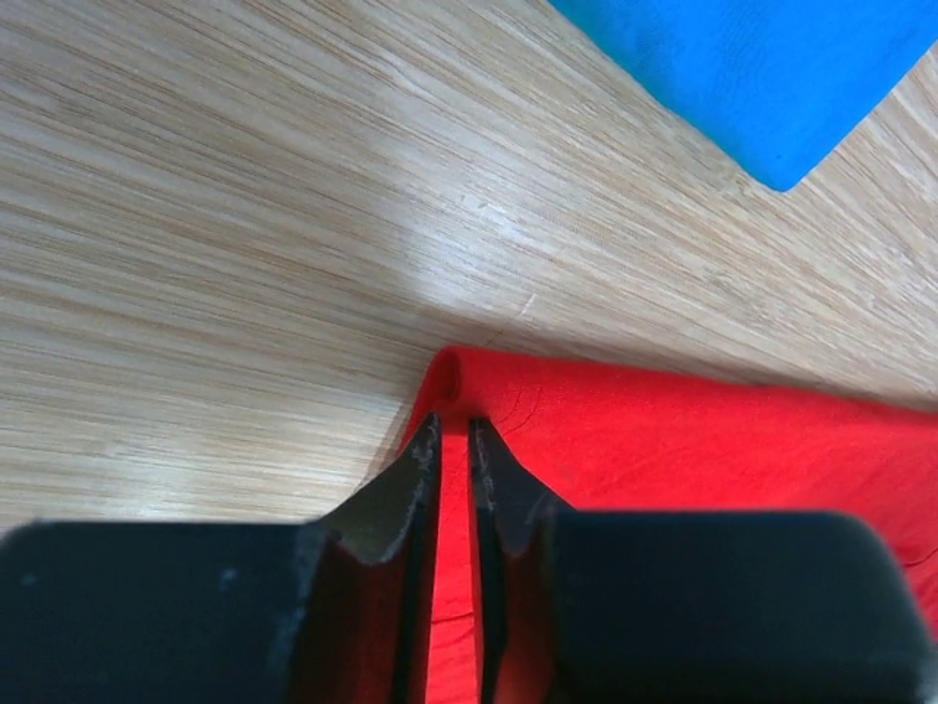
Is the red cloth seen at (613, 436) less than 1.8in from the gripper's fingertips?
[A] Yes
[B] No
[B] No

